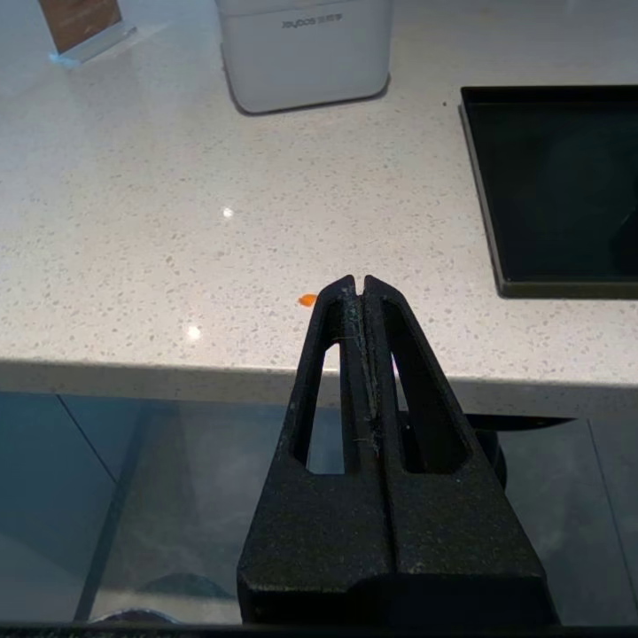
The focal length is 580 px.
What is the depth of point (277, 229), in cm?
41.5
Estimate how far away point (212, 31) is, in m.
0.642
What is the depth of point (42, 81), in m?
0.583
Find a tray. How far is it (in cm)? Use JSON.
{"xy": [587, 242], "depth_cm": 39.5}
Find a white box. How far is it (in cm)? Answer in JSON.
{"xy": [307, 47], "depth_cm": 48.0}
